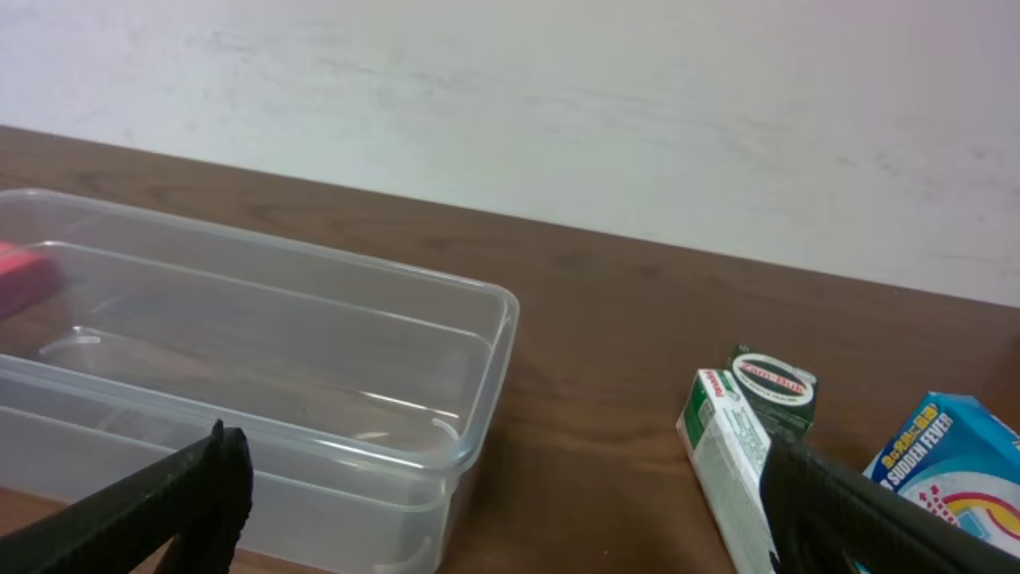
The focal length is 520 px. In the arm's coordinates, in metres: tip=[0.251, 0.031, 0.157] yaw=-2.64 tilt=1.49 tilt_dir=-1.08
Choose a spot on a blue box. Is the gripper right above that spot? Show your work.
Blue box: pixel (941, 455)
Going straight down, the gripper lands: below the picture
Gap right in the picture: about 0.216 m
Gap up in the picture: about 0.109 m
Picture right, in the arm's axes = (cos(yaw), sin(yaw)) = (cos(-2.64), sin(-2.64)) = (-0.877, -0.481)
Picture up, in the arm's axes = (-sin(yaw), cos(yaw)) = (0.481, -0.877)
Move = gap right * picture right + gap up * picture up = 0.216 * (-0.877, -0.481) + 0.109 * (0.481, -0.877) = (-0.137, -0.199) m
New position = tip + move = (0.251, 0.031) + (-0.137, -0.199) = (0.114, -0.168) m
Length of the move = sqrt((-0.137)^2 + (-0.199)^2) = 0.242 m
Lined up (within 0.02 m)? 0.242 >= 0.02, so no
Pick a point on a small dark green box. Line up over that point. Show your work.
Small dark green box: pixel (775, 385)
Going straight down, the gripper lands: below the picture
Gap right in the picture: about 0.204 m
Gap up in the picture: about 0.220 m
Picture right, in the arm's axes = (cos(yaw), sin(yaw)) = (cos(-2.64), sin(-2.64)) = (-0.877, -0.481)
Picture up, in the arm's axes = (-sin(yaw), cos(yaw)) = (0.481, -0.877)
Move = gap right * picture right + gap up * picture up = 0.204 * (-0.877, -0.481) + 0.220 * (0.481, -0.877) = (-0.073, -0.291) m
New position = tip + move = (0.251, 0.031) + (-0.073, -0.291) = (0.178, -0.260) m
Length of the move = sqrt((-0.073)^2 + (-0.291)^2) = 0.300 m
Lined up before moving (within 0.02 m)? 0.300 >= 0.02, so no
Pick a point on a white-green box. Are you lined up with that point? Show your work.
White-green box: pixel (733, 463)
Going straight down, the gripper lands: below the picture
Gap right in the picture: about 0.131 m
Gap up in the picture: about 0.127 m
Picture right, in the arm's axes = (cos(yaw), sin(yaw)) = (cos(-2.64), sin(-2.64)) = (-0.877, -0.481)
Picture up, in the arm's axes = (-sin(yaw), cos(yaw)) = (0.481, -0.877)
Move = gap right * picture right + gap up * picture up = 0.131 * (-0.877, -0.481) + 0.127 * (0.481, -0.877) = (-0.054, -0.174) m
New position = tip + move = (0.251, 0.031) + (-0.054, -0.174) = (0.197, -0.143) m
Length of the move = sqrt((-0.054)^2 + (-0.174)^2) = 0.182 m
Lined up (within 0.02 m)? 0.182 >= 0.02, so no
